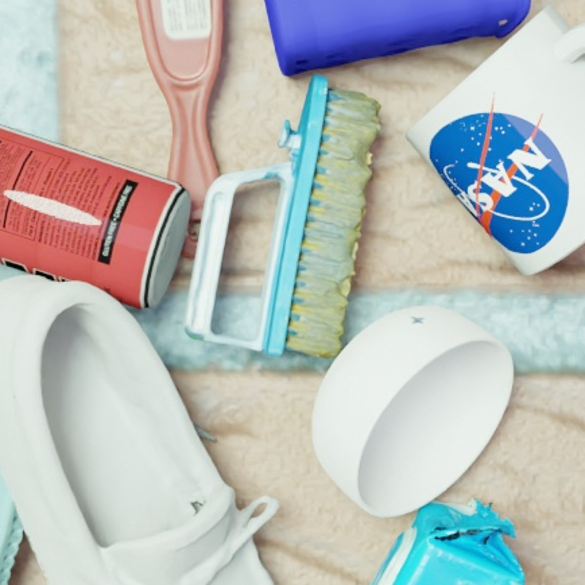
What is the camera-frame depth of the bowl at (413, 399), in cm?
59.6
